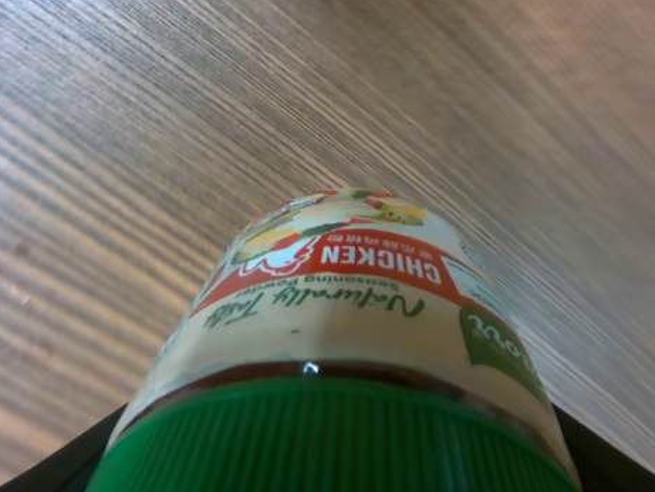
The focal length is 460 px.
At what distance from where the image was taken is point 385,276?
0.069 meters

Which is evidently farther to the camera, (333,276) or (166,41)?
(166,41)

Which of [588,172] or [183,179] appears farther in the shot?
[588,172]

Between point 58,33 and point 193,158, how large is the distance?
5.6 centimetres

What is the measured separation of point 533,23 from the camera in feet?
0.561

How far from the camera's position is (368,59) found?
6.47 inches

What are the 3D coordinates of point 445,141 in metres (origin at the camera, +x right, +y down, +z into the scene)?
(0.045, -0.040, 0.175)

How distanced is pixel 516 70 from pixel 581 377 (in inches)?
5.45

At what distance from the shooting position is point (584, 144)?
18.4 cm

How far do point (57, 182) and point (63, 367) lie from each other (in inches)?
2.65

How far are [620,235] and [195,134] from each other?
7.03 inches

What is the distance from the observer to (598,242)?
7.63 inches

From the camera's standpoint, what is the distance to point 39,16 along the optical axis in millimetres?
146

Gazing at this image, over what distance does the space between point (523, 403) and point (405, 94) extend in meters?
0.132

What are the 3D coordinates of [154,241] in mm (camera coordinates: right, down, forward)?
(-62, -2, 166)

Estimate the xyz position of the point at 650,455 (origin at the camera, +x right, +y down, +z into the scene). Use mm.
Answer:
(161, 104, 223)

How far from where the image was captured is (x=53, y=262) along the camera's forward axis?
0.530 ft

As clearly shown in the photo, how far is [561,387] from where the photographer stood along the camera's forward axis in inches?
8.12

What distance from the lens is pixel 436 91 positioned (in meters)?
0.171

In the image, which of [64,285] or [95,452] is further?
[64,285]

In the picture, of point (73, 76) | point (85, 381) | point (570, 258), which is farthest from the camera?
point (570, 258)

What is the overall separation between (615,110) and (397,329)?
17.6cm

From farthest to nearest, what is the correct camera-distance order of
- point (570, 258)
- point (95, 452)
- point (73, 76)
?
point (570, 258)
point (73, 76)
point (95, 452)
